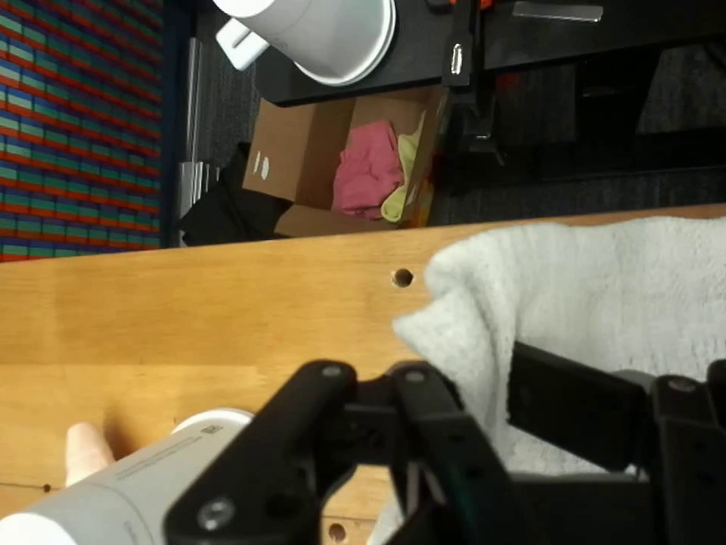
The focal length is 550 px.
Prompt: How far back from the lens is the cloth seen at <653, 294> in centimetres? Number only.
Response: 18.3

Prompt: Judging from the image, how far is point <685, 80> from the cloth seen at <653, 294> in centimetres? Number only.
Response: 98.5

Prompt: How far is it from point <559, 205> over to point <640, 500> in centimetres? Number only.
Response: 107.7

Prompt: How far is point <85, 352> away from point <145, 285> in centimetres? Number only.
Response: 6.3

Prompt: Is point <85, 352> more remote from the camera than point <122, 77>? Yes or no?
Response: No.

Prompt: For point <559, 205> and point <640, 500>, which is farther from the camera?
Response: point <559, 205>

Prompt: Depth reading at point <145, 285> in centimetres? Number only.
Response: 33.2

